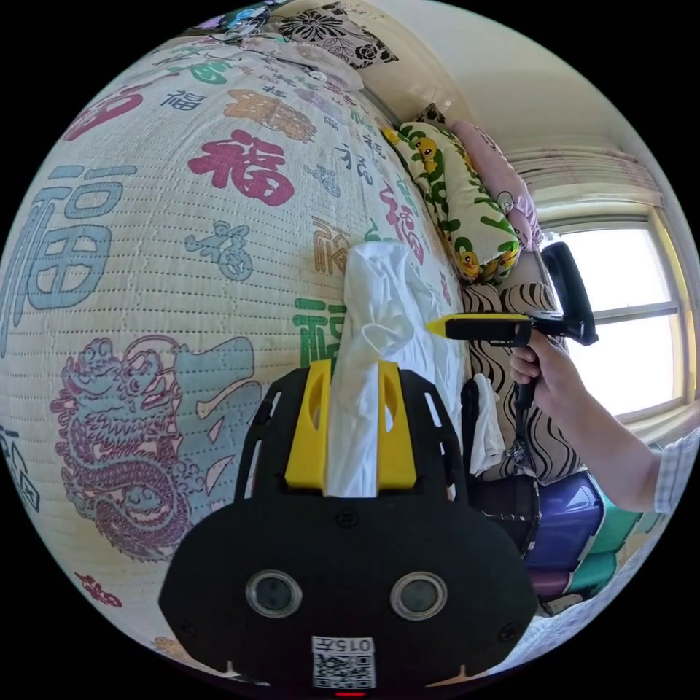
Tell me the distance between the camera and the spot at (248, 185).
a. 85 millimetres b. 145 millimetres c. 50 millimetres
b.
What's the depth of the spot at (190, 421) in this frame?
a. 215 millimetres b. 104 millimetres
b.
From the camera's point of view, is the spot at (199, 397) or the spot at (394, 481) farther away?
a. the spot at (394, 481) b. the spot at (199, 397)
b.
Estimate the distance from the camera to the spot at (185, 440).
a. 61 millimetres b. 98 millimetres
b.
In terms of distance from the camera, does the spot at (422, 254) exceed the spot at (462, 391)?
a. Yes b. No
b.
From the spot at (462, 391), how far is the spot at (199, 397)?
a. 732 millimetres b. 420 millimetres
a.
